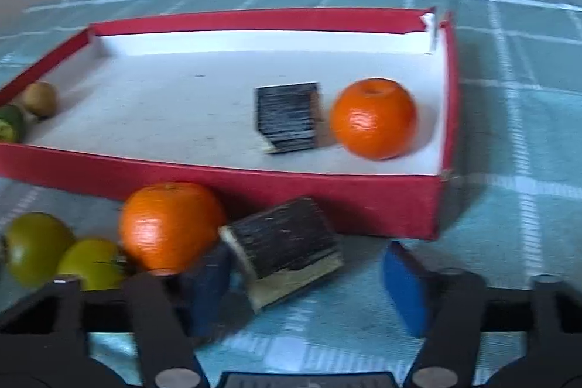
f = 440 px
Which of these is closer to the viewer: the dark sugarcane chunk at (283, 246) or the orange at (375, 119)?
dark sugarcane chunk
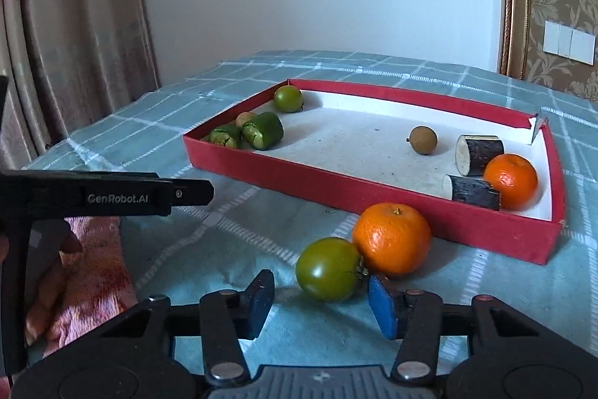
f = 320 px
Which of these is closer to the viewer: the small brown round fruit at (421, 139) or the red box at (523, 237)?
red box
